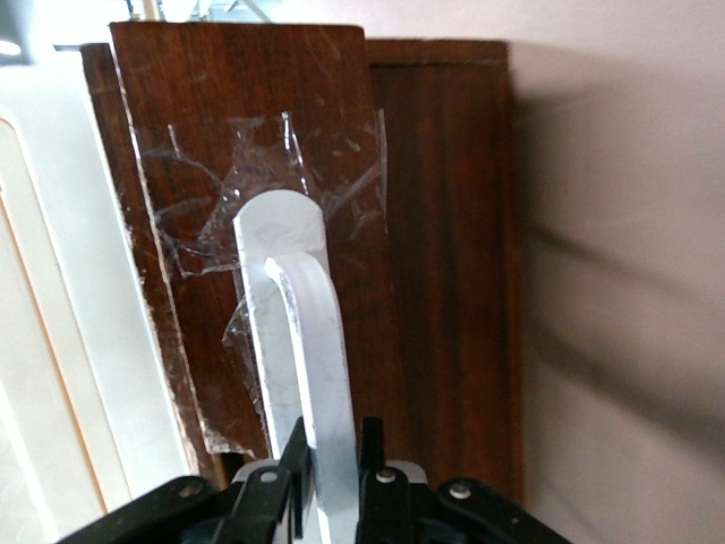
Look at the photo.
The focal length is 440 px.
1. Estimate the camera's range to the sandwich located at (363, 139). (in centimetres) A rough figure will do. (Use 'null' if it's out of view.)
null
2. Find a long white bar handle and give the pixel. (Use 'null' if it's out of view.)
(301, 329)
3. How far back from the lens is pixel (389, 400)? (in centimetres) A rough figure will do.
18 centimetres
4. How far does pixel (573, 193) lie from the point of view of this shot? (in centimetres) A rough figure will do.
23 centimetres
